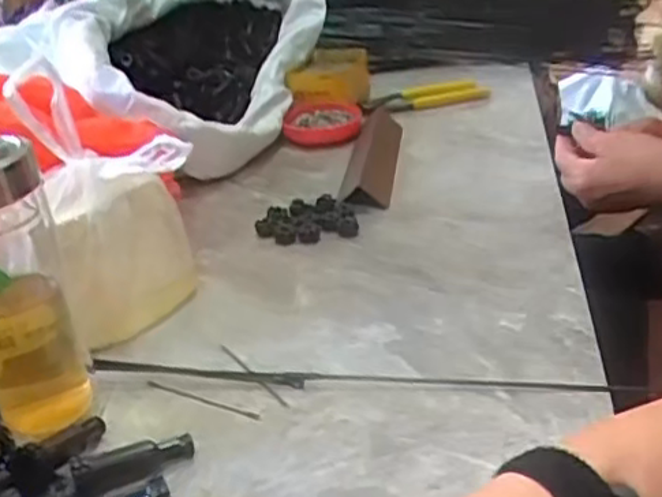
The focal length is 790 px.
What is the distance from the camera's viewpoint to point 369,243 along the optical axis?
649 millimetres

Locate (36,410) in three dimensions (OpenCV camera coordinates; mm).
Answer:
(-175, 96, 467)

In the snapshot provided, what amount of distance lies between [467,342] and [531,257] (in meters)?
0.125

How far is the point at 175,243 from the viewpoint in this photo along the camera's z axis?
59.6 centimetres

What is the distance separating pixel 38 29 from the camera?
837 mm

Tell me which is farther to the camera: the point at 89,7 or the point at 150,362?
the point at 89,7

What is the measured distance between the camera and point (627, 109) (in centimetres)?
196.6

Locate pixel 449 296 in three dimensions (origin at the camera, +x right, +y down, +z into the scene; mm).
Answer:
(86, 35, 571)

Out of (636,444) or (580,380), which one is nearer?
(636,444)

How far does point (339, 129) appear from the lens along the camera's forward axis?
875mm

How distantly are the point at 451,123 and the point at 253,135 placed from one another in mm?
242

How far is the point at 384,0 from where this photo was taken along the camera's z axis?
1.237 metres

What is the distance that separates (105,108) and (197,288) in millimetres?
227

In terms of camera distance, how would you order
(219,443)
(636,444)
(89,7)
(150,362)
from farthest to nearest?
1. (89,7)
2. (150,362)
3. (219,443)
4. (636,444)

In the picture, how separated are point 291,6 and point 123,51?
0.233m

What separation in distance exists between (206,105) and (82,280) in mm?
378

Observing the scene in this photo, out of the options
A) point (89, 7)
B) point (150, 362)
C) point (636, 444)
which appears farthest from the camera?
point (89, 7)

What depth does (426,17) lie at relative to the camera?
1.118 meters

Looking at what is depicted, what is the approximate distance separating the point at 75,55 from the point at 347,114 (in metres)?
0.298

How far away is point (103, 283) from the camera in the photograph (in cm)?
54.5

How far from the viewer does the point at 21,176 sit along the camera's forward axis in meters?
0.412

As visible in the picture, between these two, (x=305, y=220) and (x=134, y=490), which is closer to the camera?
(x=134, y=490)

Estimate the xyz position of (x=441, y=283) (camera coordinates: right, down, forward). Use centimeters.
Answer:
(8.3, 2.6, 58.9)
